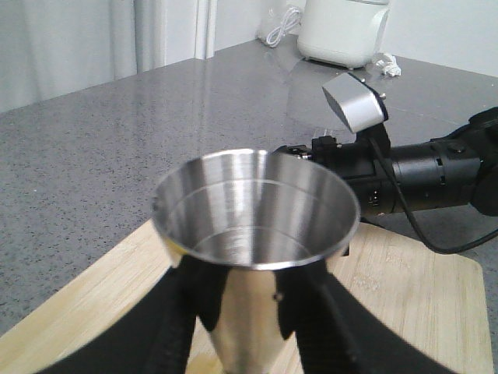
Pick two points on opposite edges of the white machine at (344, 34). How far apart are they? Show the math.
True size ≈ 21.5 cm
Edge pixels: (299, 34), (382, 34)
Size in pixels = 382 - 299 = 83 px
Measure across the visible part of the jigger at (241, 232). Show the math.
True size ≈ 4.6 cm
Edge pixels: (194, 309), (290, 155)
Size in pixels = √((290 - 194)² + (309 - 155)²) = 181 px
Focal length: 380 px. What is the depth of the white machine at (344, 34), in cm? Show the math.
Depth = focal length × true size / size in pixels = 380 × 21.5 / 83 = 98.4 cm
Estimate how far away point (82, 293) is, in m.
0.259
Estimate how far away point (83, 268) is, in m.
0.302
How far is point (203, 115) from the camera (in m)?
0.611
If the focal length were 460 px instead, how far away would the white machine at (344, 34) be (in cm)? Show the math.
Depth = focal length × true size / size in pixels = 460 × 21.5 / 83 = 119.2 cm
